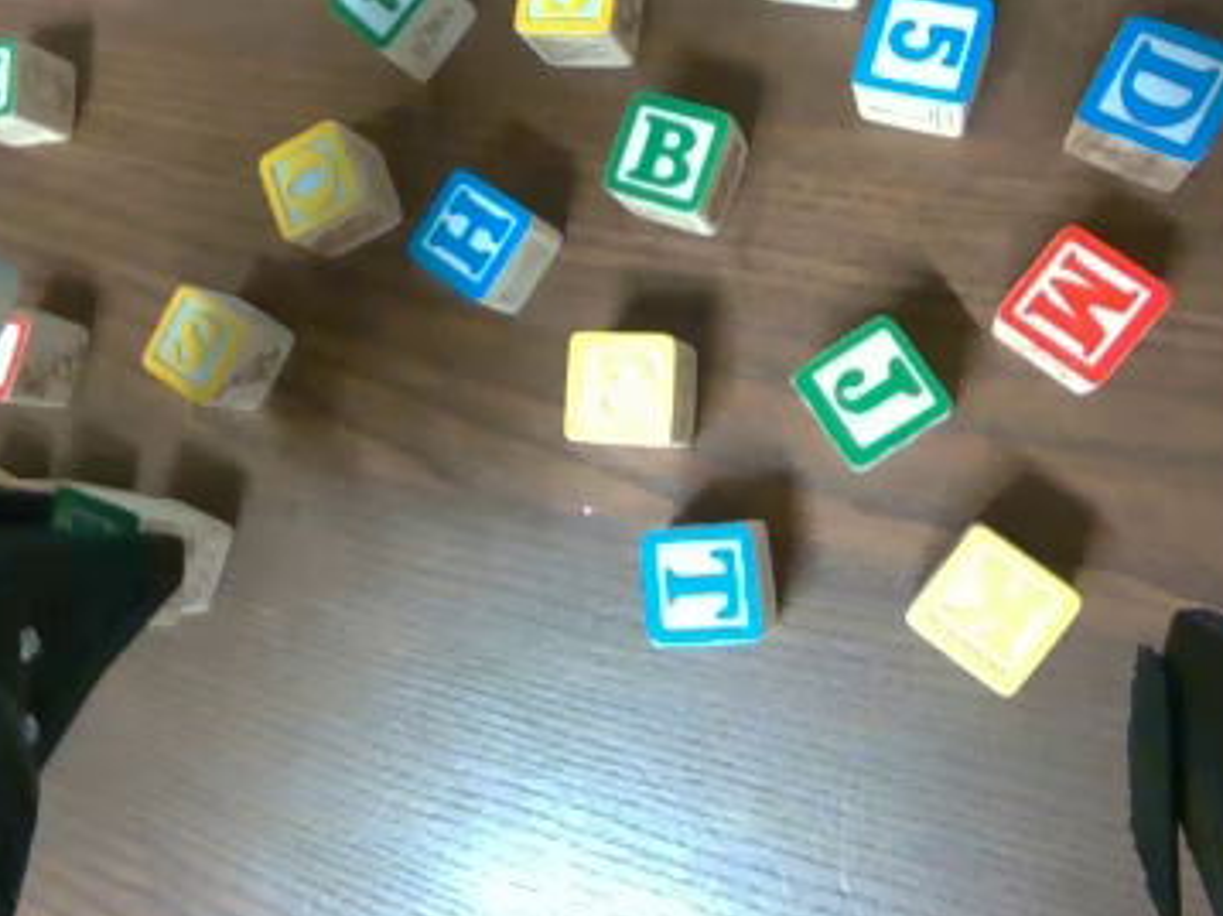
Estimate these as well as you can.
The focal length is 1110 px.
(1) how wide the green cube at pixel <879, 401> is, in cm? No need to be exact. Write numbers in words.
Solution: three centimetres
